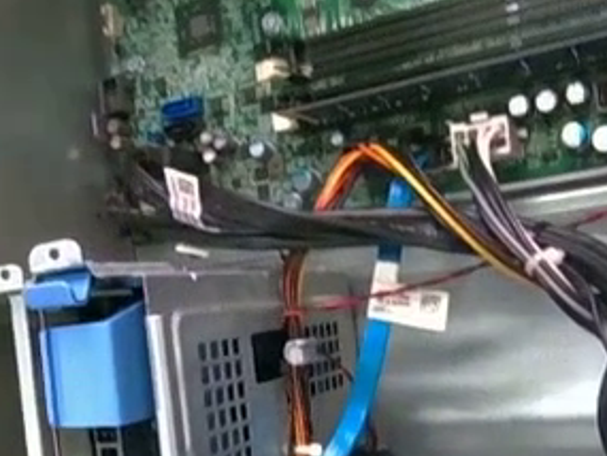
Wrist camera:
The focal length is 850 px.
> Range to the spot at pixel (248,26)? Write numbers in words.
thirty-five centimetres
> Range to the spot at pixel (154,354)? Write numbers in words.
twenty-one centimetres
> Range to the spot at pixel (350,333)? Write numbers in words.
thirty-two centimetres
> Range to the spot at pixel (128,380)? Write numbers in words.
twenty-one centimetres
